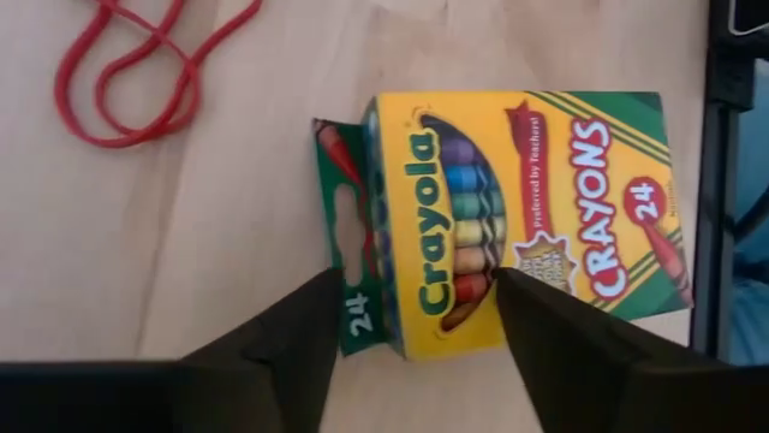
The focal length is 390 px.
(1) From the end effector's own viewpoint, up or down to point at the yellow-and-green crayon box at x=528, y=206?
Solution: up
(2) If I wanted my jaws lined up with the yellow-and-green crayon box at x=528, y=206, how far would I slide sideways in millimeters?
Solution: right: 27 mm
